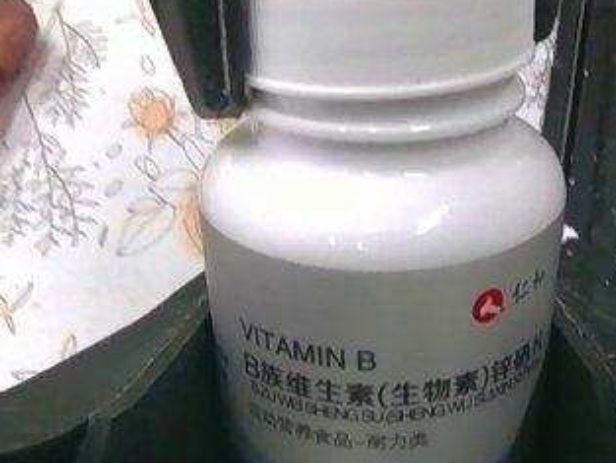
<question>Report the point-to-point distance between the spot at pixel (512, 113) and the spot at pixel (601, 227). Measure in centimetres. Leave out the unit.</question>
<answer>22.7</answer>
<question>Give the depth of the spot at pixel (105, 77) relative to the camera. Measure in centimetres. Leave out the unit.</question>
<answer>31.1</answer>
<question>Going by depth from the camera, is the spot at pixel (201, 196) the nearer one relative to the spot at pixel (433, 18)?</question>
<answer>no</answer>
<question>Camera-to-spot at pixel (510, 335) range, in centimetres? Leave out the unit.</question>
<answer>9.5</answer>
